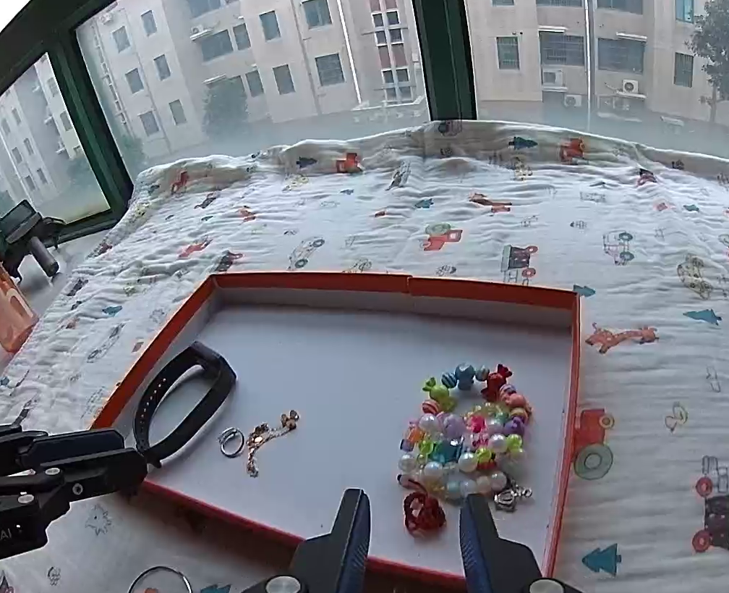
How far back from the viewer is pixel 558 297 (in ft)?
0.869

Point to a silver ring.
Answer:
(231, 442)

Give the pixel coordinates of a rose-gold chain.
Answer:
[266, 437]

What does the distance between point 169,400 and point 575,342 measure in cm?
28.3

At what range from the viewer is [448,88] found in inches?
19.04

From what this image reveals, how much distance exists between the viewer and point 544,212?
15.59 inches

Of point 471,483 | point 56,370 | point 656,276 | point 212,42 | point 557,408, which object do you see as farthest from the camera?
point 212,42

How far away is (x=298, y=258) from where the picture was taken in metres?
0.421

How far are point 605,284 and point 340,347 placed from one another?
0.203 m

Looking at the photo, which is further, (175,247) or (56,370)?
(175,247)

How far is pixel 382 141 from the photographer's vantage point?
54.2 centimetres

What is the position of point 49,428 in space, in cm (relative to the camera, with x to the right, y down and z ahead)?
(-29.6, 10.2, 32.3)

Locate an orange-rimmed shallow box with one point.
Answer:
[570, 390]

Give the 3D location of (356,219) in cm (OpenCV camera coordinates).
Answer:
(-0.9, -8.0, 45.4)

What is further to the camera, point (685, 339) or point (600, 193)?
point (600, 193)

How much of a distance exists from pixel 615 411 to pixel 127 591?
0.303m

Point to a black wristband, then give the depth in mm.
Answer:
[179,401], 303 mm

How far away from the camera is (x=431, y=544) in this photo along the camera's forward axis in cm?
18.2

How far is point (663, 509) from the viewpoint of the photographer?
16.2cm

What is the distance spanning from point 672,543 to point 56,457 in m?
0.308

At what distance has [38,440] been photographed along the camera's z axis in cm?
17.4
